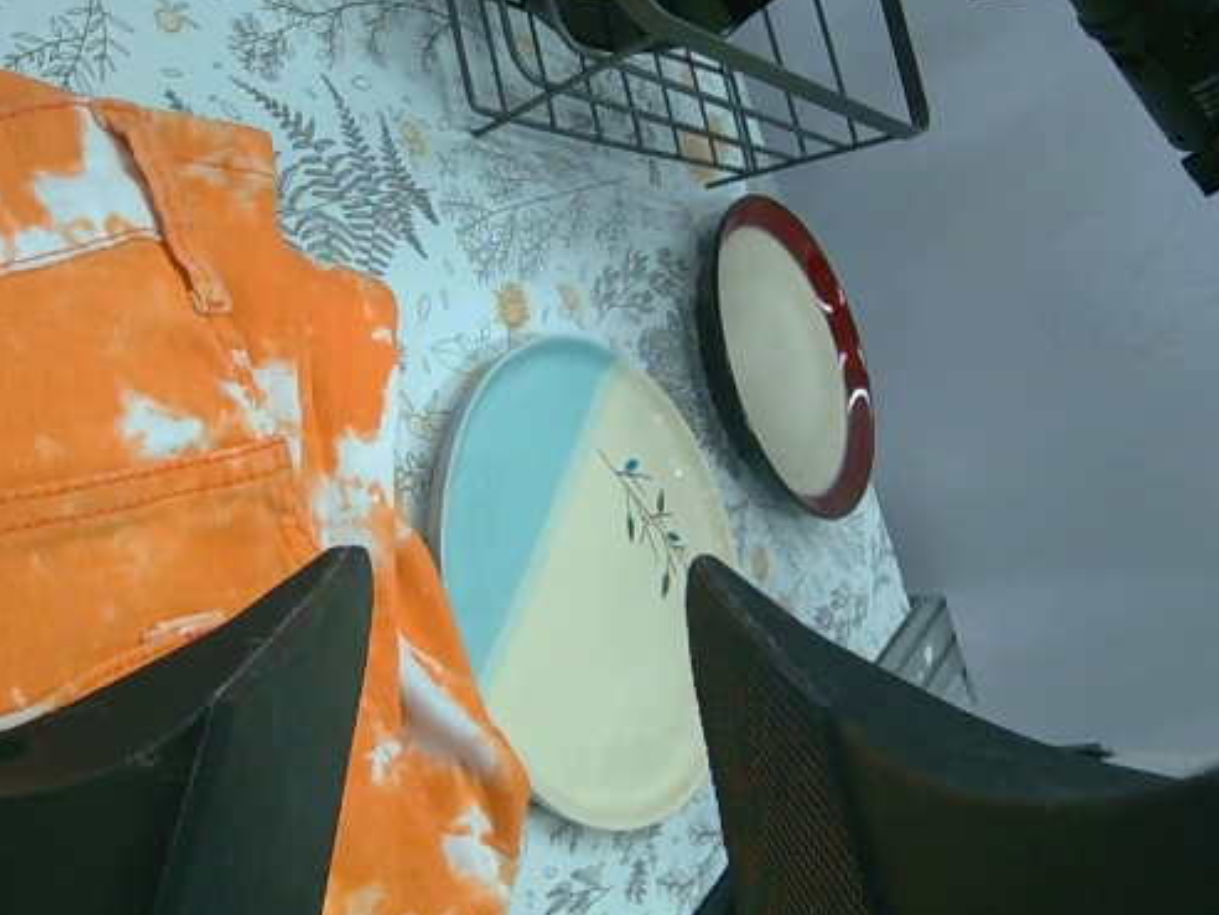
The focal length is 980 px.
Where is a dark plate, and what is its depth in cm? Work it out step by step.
Pixel: (766, 214)
Edges: (743, 200), (822, 518)
Size in the image = √((822 − 743)² + (518 − 200)²) = 328 px
Physical size ≈ 19.8 cm
Depth = focal length × physical size ÷ size in the image = 980 × 19.8 ÷ 328 = 59.2 cm
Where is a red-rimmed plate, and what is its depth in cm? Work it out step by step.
Pixel: (779, 331)
Edges: (743, 200), (823, 518)
Size in the image = √((823 − 743)² + (518 − 200)²) = 328 px
Physical size ≈ 19.8 cm
Depth = focal length × physical size ÷ size in the image = 980 × 19.8 ÷ 328 = 59.2 cm
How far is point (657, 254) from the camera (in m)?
0.532
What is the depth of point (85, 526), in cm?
22.6
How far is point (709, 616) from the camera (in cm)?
12.6
